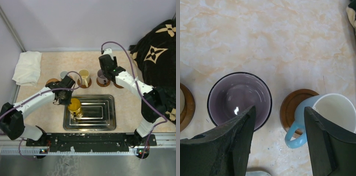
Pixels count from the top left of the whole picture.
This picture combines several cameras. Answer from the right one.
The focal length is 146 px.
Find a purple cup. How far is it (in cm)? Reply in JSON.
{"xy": [239, 100], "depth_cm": 28.1}
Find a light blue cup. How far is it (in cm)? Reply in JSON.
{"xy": [333, 111], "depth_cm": 26.9}
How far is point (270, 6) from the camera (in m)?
0.332
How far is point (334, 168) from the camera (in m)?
0.068
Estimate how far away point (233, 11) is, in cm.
30.9
